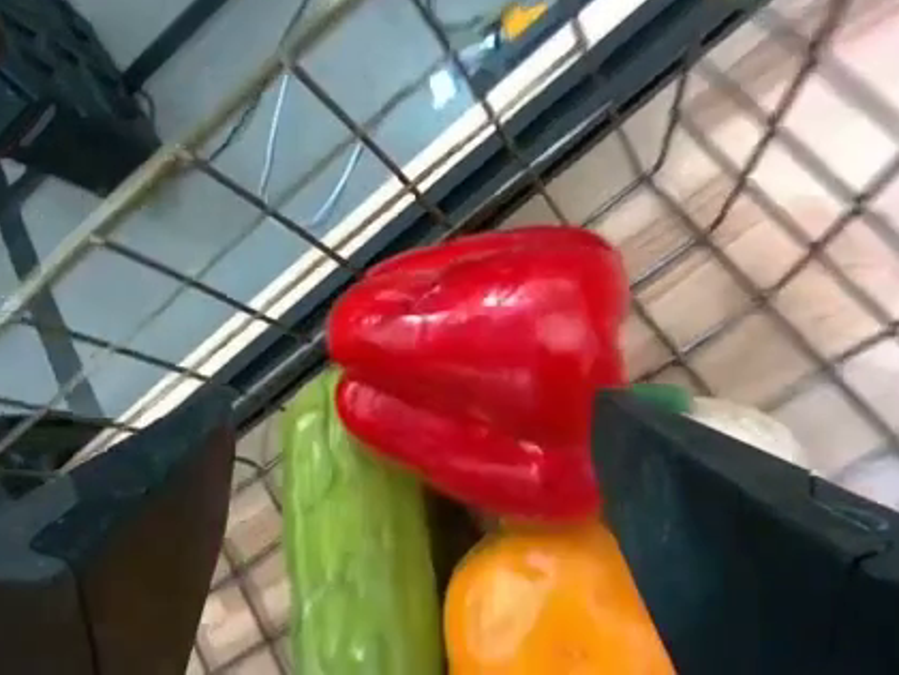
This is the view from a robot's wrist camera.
Moving straight along its axis, the tool tip reaches the level of the green cucumber near 352,534 after 0.06 metres.
To grasp the green cucumber near 352,534, the jaws have to slide left.
The gap between the jaw tips and the red bell pepper near 486,363 is about 0.05 metres.
